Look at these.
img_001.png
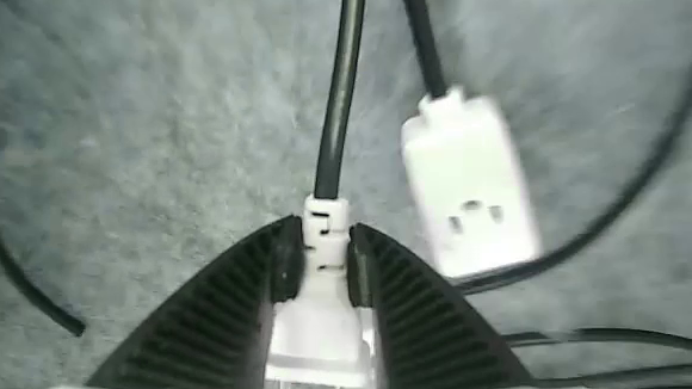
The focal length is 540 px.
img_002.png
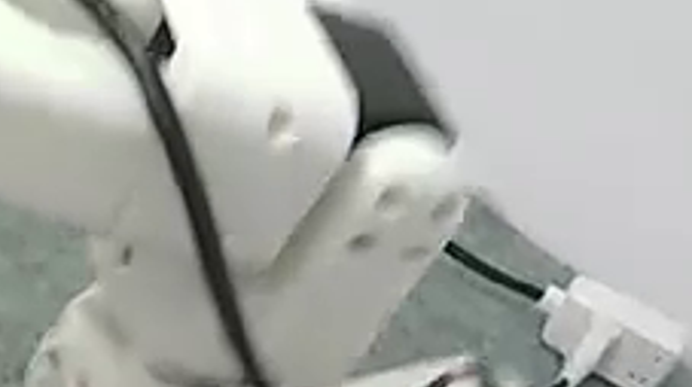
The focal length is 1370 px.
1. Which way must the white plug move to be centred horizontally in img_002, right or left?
left
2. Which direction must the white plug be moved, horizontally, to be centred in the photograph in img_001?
left
